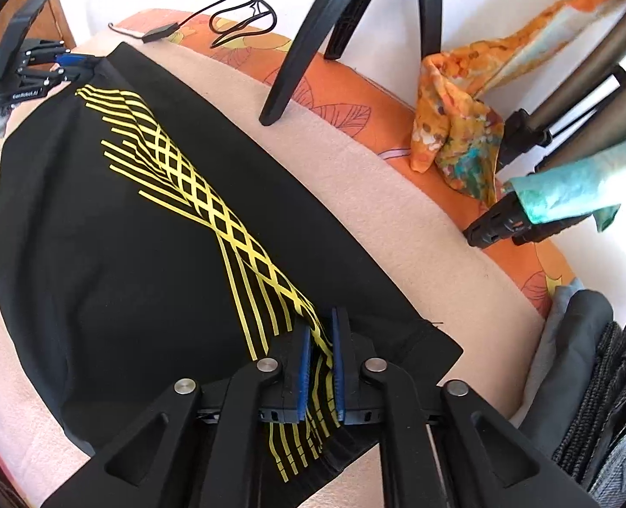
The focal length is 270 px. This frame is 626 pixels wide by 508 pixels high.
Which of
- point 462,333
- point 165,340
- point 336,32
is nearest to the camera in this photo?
point 165,340

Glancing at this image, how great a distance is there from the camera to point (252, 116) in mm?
173

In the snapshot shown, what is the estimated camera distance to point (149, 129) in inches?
5.39

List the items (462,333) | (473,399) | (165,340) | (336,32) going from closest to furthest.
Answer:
(473,399) → (165,340) → (462,333) → (336,32)

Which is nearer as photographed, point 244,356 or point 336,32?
point 244,356

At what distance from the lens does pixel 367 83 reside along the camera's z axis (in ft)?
0.670

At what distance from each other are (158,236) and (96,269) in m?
0.047

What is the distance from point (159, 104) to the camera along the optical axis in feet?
0.536

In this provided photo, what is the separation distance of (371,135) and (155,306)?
183mm

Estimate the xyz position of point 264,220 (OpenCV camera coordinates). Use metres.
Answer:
(-0.027, -0.019, 0.144)

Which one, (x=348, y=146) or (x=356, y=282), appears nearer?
(x=356, y=282)

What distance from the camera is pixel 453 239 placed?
0.159 meters

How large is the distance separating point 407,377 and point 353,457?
76mm

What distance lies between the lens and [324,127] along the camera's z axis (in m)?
0.174

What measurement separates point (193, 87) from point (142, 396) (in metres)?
0.231

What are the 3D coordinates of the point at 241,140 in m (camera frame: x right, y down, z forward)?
(-0.048, -0.075, 0.160)

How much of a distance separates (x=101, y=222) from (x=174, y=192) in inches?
2.16

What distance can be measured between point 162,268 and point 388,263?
0.126 meters

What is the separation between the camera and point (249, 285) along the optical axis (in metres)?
0.127

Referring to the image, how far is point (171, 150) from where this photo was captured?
137 millimetres

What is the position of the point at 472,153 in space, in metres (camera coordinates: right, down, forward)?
(0.118, -0.074, 0.160)

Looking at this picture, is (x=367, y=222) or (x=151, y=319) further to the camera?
(x=367, y=222)

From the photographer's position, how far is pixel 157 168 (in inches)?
5.42
